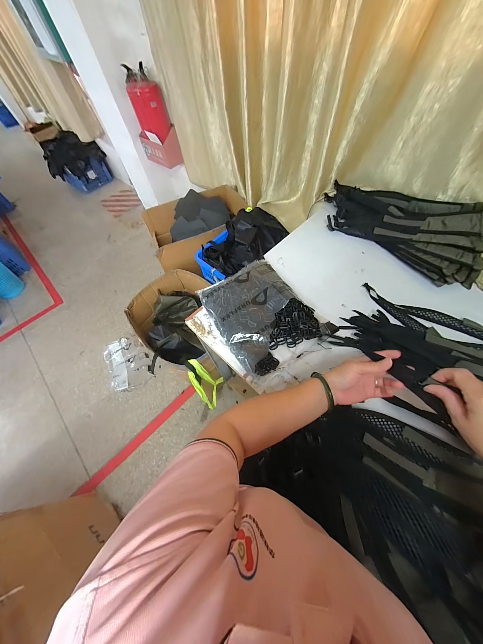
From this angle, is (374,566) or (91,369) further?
(91,369)

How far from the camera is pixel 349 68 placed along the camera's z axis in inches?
24.16

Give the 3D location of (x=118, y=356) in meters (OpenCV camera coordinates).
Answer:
(-0.799, 0.224, 1.397)

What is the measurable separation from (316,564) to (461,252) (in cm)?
86.3

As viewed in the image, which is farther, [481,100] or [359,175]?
[359,175]

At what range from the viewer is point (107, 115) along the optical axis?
4.840ft

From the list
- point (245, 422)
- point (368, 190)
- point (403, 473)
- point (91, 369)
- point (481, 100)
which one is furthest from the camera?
point (91, 369)

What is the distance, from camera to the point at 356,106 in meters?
0.710

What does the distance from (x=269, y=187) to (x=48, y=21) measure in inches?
66.48

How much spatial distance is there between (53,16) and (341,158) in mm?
1782

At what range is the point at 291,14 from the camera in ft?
2.020

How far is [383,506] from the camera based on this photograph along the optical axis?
1.270 ft

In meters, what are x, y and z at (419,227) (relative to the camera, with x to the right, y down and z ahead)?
(0.591, -0.314, 0.716)

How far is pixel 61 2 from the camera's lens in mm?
1059

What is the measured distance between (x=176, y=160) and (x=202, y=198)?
17.08 inches

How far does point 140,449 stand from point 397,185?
1.661 meters

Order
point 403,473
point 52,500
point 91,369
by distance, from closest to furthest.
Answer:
1. point 403,473
2. point 52,500
3. point 91,369

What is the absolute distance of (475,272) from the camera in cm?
63.1

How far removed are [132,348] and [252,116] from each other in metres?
1.389

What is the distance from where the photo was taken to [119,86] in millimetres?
1278

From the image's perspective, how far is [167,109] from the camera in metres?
1.275

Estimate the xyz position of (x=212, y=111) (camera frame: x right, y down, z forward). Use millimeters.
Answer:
(-148, -1067, 1092)

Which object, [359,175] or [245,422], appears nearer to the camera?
[245,422]
